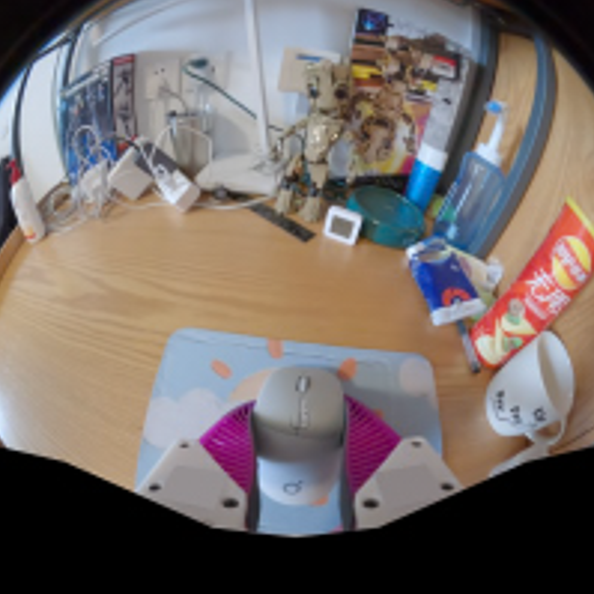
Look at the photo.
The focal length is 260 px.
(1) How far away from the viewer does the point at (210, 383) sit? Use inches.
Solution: 8 inches.
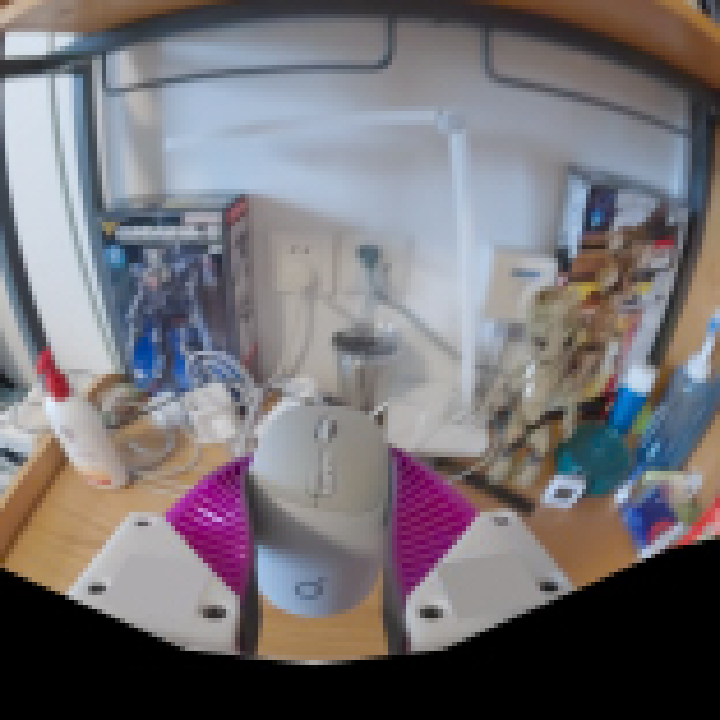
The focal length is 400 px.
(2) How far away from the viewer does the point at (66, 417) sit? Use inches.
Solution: 14 inches.
